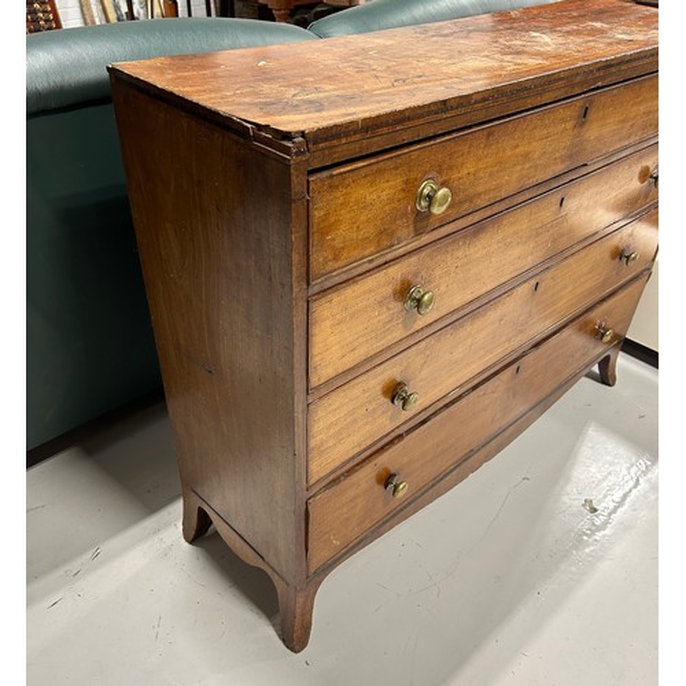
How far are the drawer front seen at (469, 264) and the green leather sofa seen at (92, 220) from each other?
0.88 m
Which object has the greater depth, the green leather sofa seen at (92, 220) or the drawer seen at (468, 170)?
The green leather sofa
